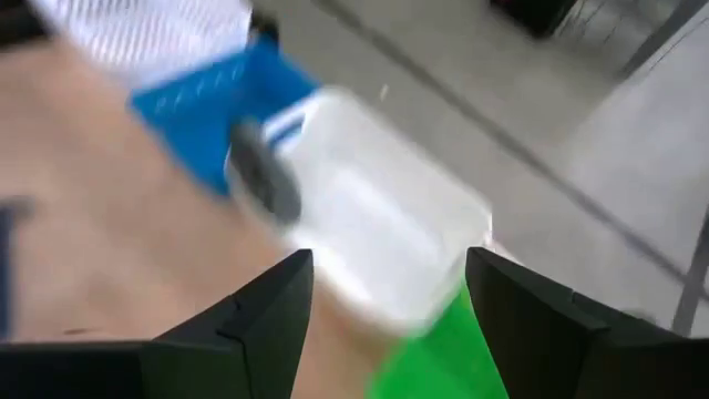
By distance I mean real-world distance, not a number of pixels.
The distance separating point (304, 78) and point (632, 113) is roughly 2557mm.
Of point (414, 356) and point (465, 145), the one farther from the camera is point (465, 145).
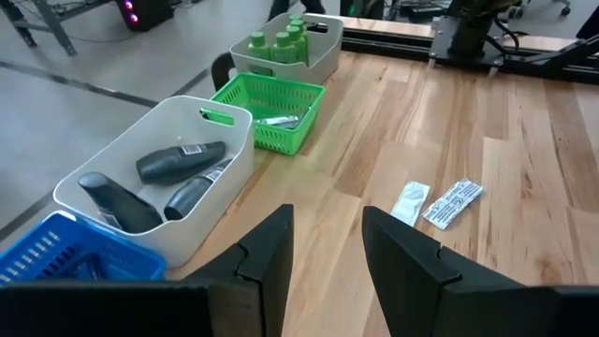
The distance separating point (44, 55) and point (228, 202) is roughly 3651mm.
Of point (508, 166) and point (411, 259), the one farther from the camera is point (508, 166).
